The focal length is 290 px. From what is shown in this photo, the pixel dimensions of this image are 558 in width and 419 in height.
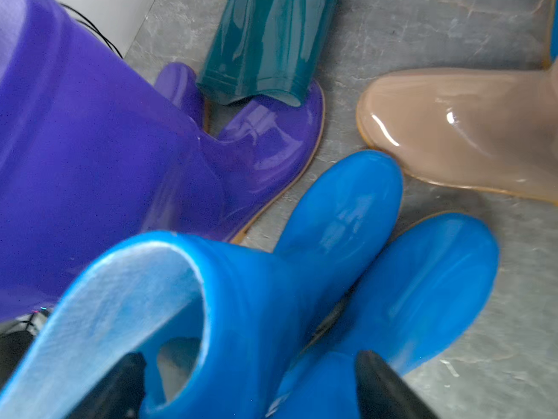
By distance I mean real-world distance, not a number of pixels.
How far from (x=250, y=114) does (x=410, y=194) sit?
0.180 meters

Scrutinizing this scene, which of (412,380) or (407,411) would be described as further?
(412,380)

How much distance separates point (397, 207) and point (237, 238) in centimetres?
17.2

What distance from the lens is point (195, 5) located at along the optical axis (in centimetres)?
40.9

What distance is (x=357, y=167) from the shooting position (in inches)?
10.93

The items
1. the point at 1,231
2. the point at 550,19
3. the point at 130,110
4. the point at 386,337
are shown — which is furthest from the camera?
the point at 550,19

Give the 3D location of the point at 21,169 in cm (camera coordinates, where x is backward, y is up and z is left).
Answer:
(-10.7, 1.5, 10.6)

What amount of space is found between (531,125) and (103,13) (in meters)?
0.580

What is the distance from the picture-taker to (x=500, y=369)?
263 mm

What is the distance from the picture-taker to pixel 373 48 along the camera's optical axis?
324 mm

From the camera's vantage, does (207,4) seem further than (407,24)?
Yes

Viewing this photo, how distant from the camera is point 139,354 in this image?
0.086 metres

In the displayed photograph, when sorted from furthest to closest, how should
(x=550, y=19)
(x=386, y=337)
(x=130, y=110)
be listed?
(x=550, y=19)
(x=386, y=337)
(x=130, y=110)

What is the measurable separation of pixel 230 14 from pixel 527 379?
1.435 feet

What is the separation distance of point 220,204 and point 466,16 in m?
0.298

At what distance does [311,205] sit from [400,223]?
9.2 cm

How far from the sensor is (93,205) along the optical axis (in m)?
0.144

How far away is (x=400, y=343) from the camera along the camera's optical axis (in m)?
0.225

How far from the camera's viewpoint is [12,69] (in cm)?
9.0

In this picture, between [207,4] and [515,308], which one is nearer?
[515,308]

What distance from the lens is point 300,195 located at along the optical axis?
332 mm

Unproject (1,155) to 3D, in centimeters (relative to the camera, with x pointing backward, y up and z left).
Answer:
(-9.9, 1.9, 10.7)

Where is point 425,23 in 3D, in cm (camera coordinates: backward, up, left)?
(-31.0, 18.1, -15.0)
